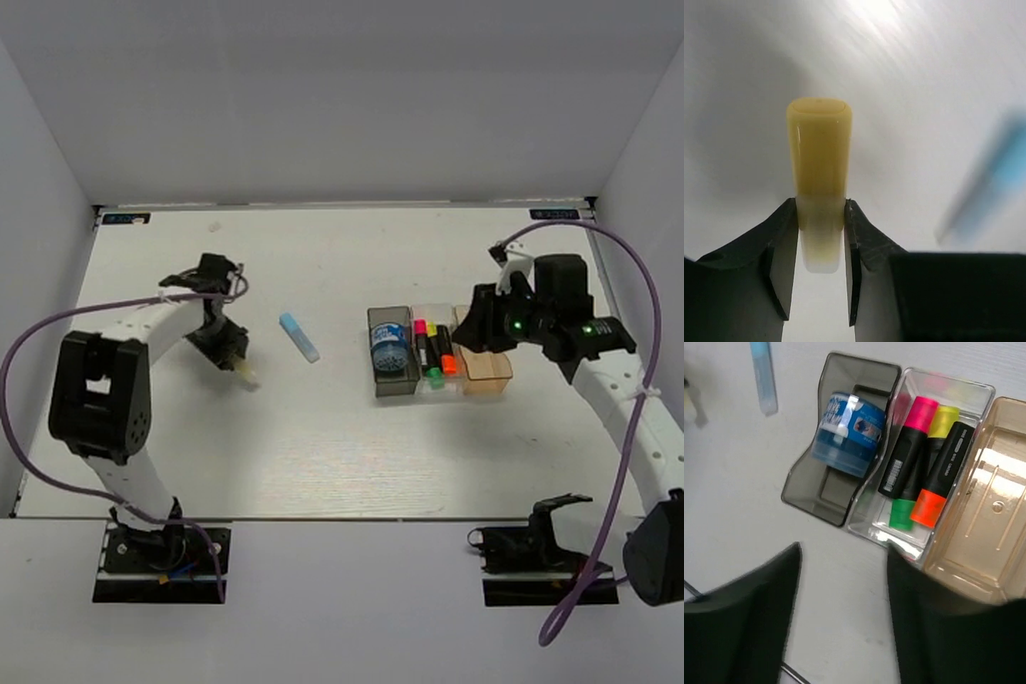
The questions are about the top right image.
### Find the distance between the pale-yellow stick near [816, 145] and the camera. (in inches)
4.2 in.

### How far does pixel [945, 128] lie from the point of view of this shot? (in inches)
6.5 in.

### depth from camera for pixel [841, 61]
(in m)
0.129 m.

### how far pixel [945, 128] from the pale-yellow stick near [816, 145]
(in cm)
8.9 cm.

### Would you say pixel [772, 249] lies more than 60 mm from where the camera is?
Yes.

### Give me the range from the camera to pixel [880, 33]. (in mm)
125 mm.

